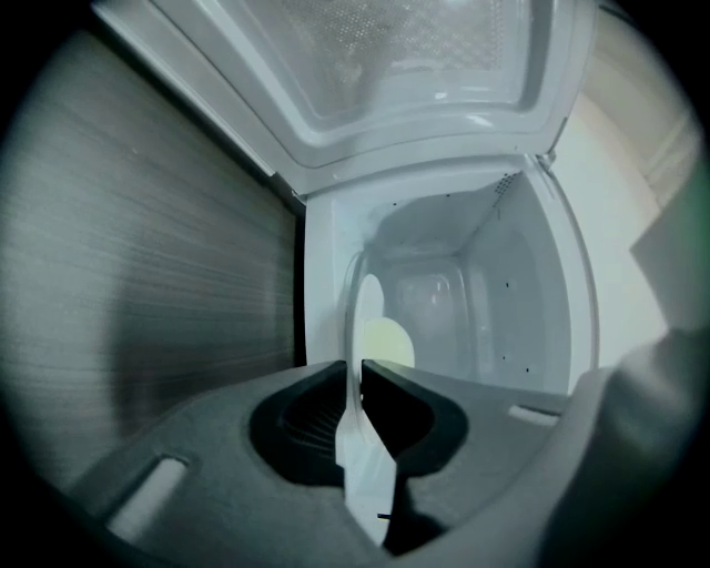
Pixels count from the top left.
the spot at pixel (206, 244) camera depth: 76 millimetres
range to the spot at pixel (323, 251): 139 millimetres
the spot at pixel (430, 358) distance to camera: 321 millimetres
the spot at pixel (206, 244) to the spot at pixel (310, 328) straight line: 92 millimetres
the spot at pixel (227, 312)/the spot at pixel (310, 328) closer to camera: the spot at pixel (227, 312)
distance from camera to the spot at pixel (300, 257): 162 millimetres
